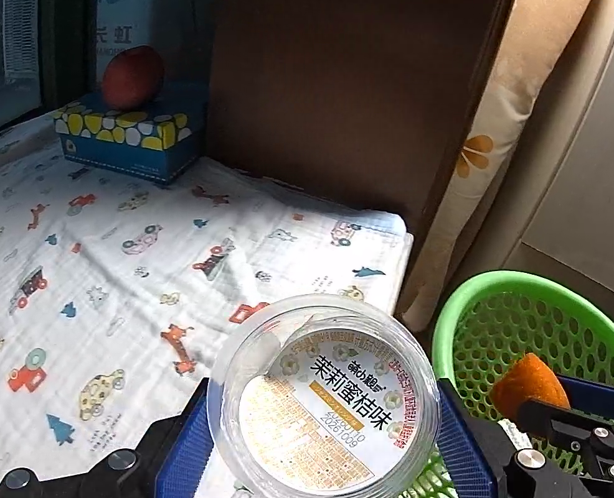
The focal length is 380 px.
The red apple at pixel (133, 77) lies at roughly 41.1 cm from the camera.
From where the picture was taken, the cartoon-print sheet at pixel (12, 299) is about 29.2 cm away.
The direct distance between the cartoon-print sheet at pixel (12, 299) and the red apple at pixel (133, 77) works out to 29.5 cm.
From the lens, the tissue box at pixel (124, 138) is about 42.8 cm away.
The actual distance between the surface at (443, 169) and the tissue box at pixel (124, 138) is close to 38.4 cm.
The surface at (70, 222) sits 38.5 cm from the camera.
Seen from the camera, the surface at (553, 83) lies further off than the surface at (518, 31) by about 9.8 cm.
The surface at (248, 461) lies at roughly 9.3 cm from the camera.
